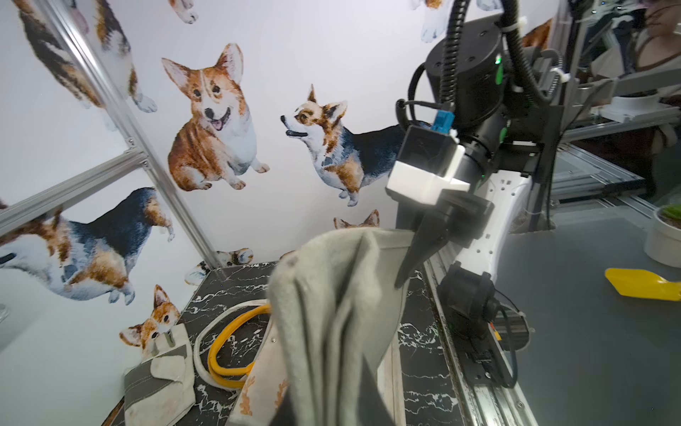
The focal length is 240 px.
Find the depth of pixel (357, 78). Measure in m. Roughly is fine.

0.55 meters.

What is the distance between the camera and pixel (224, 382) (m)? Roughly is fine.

0.49 meters.

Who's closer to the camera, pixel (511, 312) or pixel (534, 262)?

Pixel (511, 312).

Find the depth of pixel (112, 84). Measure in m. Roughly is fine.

0.61 meters.

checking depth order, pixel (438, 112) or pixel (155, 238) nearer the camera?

Pixel (438, 112).

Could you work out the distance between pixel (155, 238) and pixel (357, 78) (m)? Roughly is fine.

0.70 meters.

